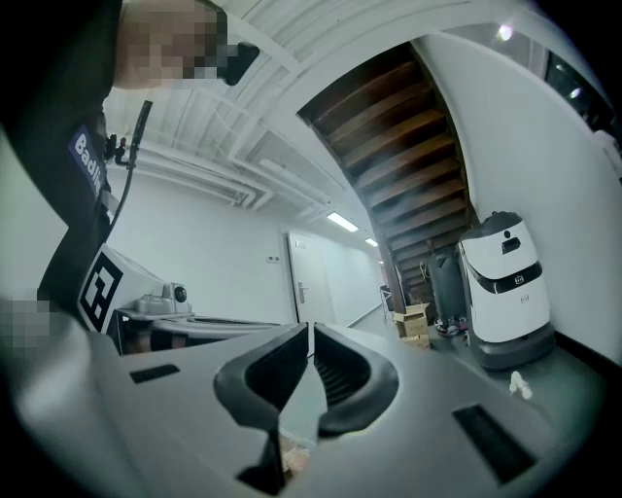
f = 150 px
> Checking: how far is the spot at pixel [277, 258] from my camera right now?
About 2099 mm
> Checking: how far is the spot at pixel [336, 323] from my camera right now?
About 2600 mm
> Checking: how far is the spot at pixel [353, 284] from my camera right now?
About 3574 mm
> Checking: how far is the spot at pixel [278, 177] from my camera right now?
About 1759 mm
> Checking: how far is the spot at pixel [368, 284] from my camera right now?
About 4348 mm
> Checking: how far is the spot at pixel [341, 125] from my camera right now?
About 1192 mm
